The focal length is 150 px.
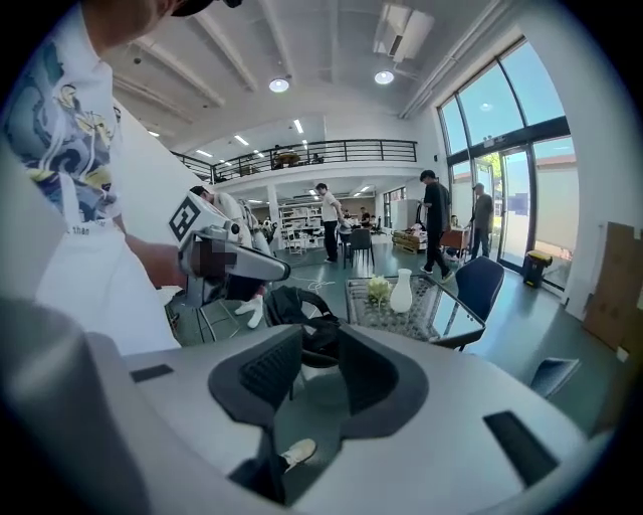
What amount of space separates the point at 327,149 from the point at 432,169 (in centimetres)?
361.9

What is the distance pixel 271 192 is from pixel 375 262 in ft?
13.294

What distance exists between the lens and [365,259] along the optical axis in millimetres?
3667

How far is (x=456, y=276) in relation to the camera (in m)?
0.974

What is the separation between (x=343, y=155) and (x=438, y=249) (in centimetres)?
438.4

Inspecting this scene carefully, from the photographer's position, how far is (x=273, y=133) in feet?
19.930

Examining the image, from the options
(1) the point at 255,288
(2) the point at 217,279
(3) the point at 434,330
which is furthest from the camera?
(3) the point at 434,330

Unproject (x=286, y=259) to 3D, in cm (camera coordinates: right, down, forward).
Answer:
(-95.7, 13.7, 417.0)

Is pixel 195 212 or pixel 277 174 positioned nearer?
pixel 195 212

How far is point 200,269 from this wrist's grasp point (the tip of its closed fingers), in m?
0.159

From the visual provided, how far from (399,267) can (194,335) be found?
361.5cm

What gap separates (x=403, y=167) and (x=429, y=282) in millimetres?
5125

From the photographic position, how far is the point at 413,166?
14.206 ft

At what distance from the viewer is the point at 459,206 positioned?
127.86 inches

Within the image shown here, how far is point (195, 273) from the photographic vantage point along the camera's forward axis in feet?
0.520

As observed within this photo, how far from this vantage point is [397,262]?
324.8 cm

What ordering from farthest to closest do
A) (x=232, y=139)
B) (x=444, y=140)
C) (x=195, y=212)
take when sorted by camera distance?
(x=232, y=139) → (x=444, y=140) → (x=195, y=212)

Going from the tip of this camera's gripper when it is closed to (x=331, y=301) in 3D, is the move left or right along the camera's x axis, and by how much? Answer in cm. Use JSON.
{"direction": "right", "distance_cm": 14.1}

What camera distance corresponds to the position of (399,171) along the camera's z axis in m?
4.469

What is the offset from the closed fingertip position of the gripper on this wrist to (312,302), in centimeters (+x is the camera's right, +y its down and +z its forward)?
(-5.2, 29.6, 96.1)

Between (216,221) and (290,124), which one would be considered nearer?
(216,221)

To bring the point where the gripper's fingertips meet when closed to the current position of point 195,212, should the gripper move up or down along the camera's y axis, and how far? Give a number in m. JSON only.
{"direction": "up", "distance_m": 0.105}

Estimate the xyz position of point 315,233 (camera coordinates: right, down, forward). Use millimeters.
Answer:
(-189, -746, 5534)

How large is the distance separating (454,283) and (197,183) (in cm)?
540.1

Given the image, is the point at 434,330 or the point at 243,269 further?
the point at 434,330

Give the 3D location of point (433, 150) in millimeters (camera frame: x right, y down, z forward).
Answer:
(3445, -3181, 3472)

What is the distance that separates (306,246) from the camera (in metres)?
5.490
